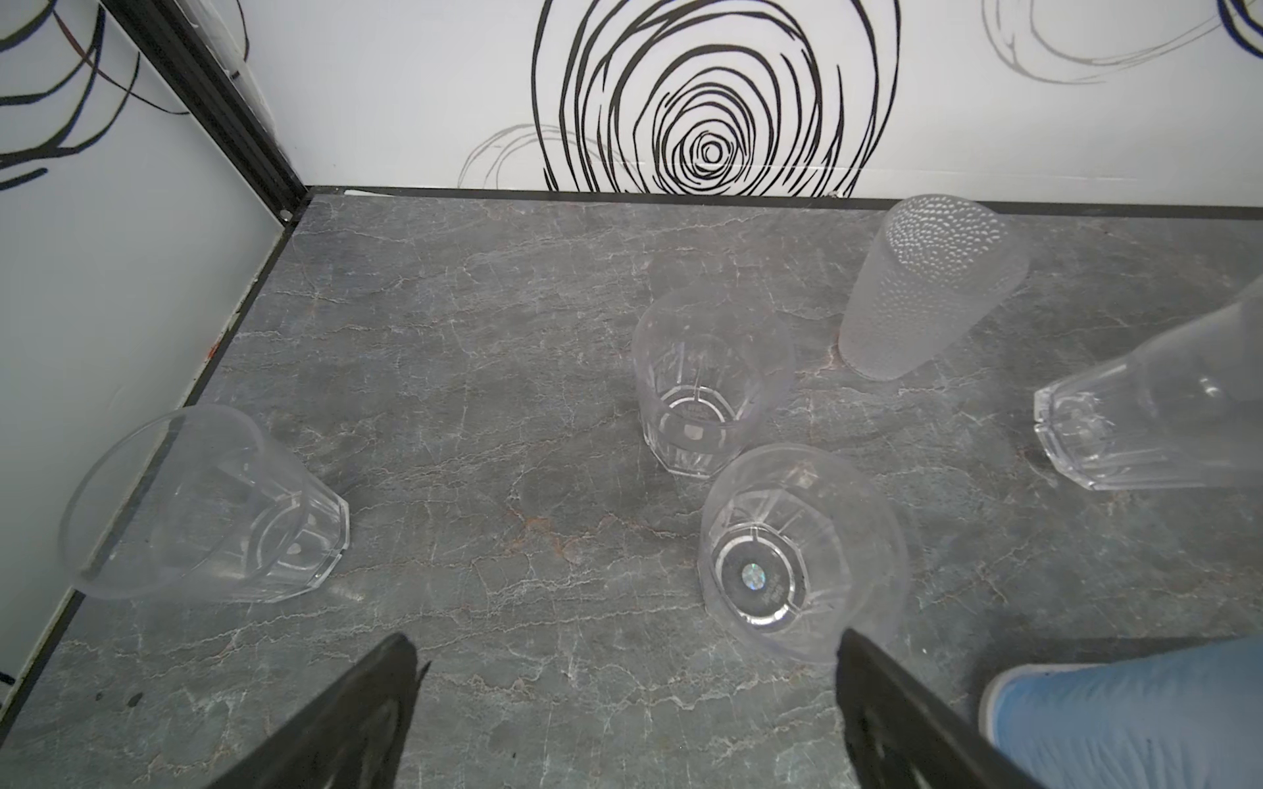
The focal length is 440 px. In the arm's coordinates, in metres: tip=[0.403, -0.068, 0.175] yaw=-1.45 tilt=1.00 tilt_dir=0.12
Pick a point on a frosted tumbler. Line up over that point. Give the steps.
Frosted tumbler: pixel (949, 261)
Spot straight below the gripper: (623, 671)
Offset right in the picture ≈ 0.199 m
Offset up in the picture ≈ 0.197 m
Picture right, in the arm's axes = (cos(yaw), sin(yaw)) = (cos(-1.45), sin(-1.45)) = (0.121, -0.993)
Picture up, in the arm's axes = (-sin(yaw), cos(yaw)) = (0.993, 0.121)
Move = offset right × picture right + offset up × picture up = 0.199 × (0.121, -0.993) + 0.197 × (0.993, 0.121) = (0.220, -0.174) m
Goal = tip + move = (0.403, -0.068) + (0.220, -0.174) = (0.623, -0.242) m
Distance to move = √(0.220² + (-0.174)²) = 0.280 m
Lined up before the move (within 0.02 m)? 0.280 ≥ 0.02, so no
